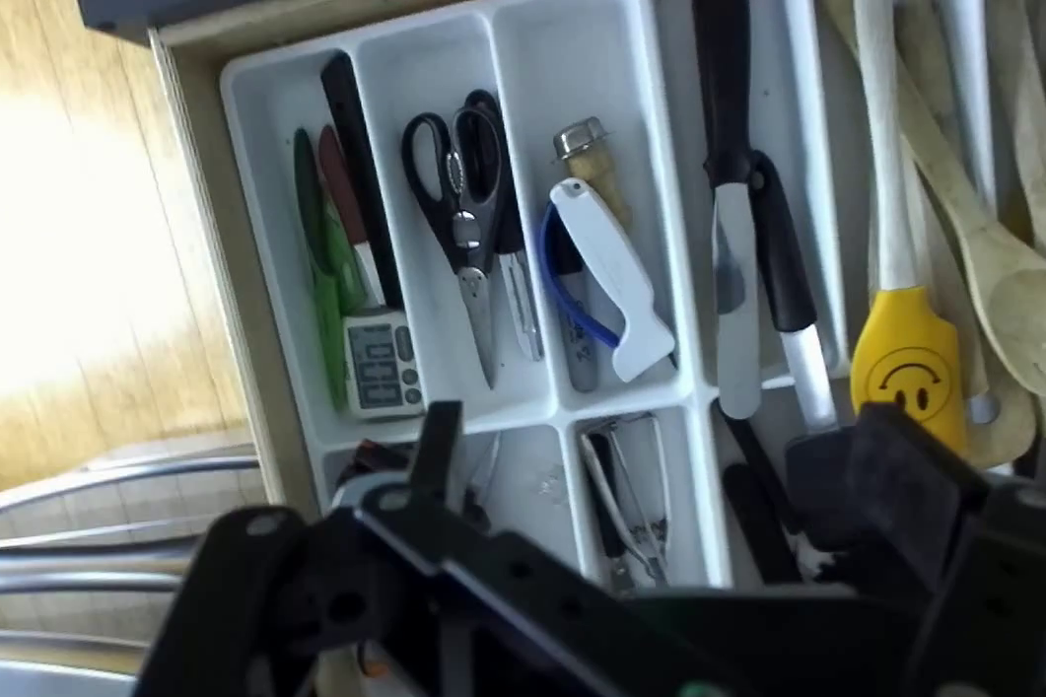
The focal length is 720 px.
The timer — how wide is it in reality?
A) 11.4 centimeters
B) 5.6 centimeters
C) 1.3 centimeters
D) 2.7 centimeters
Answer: B
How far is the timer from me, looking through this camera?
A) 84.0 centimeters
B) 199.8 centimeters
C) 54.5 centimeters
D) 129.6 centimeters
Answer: C
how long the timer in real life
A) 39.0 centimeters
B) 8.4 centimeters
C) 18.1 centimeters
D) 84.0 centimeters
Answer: B
